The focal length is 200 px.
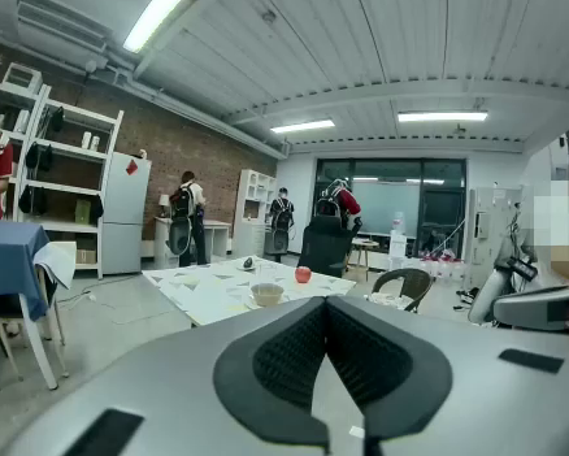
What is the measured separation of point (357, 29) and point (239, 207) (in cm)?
370.3

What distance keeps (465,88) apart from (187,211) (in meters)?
3.666

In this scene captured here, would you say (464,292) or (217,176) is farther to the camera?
(217,176)

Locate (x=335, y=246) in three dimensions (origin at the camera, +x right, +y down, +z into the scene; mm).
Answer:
(461, 172, 1753)

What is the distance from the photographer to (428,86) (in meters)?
1.575

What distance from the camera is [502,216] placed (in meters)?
2.071

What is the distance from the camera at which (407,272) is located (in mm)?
1594

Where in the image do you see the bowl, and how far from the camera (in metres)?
(265, 294), 0.699 metres

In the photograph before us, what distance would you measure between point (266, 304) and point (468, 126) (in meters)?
4.041

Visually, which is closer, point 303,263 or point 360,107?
point 303,263

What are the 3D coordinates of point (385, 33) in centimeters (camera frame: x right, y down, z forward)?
(87.8, -184.9, 116.3)

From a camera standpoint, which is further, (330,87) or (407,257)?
(407,257)

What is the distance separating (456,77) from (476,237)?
2.555 m

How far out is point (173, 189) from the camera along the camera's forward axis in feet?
10.589

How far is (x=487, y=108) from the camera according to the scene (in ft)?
5.139

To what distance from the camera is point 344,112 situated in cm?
286.0

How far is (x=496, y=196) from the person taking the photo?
6.916ft

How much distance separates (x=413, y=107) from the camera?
220.9 cm
